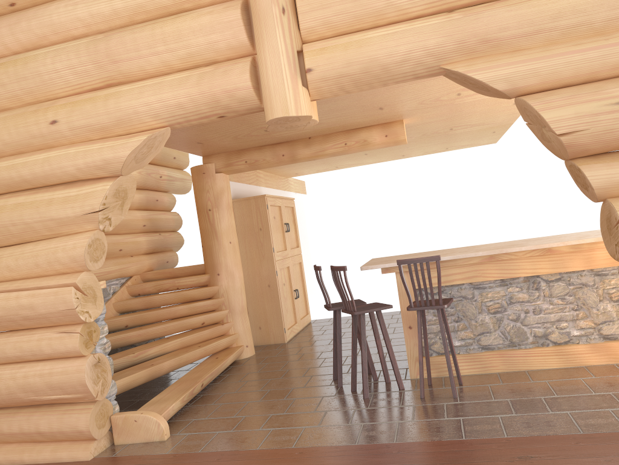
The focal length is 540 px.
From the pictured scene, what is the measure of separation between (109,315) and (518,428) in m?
5.39

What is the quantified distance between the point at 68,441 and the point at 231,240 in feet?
12.5

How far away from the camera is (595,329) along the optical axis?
17.6 feet

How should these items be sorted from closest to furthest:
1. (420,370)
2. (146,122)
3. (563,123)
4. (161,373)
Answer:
(563,123) → (146,122) → (420,370) → (161,373)

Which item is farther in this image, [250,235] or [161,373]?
[250,235]

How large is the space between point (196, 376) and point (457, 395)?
3.02 meters

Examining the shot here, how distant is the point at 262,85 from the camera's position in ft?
13.8

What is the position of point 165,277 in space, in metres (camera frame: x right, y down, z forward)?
(-2.19, 0.68, 8.15)

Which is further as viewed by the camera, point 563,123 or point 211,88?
point 211,88

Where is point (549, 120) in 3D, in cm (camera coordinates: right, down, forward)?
(166, -78, 372)

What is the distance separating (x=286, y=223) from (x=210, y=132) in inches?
129

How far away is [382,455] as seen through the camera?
3.93 meters

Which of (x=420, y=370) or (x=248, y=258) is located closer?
(x=420, y=370)

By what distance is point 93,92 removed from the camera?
4673 millimetres

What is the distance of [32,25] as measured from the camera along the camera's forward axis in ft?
15.6

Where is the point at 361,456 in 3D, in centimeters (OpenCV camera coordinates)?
(38, 165, 396)

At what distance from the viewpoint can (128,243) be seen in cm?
778

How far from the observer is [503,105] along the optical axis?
7273mm

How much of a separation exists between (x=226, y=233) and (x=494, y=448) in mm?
5109

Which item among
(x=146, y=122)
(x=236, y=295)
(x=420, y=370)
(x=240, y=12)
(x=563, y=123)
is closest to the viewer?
(x=563, y=123)

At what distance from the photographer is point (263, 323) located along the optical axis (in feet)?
28.5

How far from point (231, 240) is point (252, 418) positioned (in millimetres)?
3378

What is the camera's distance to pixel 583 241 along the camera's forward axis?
5157 mm
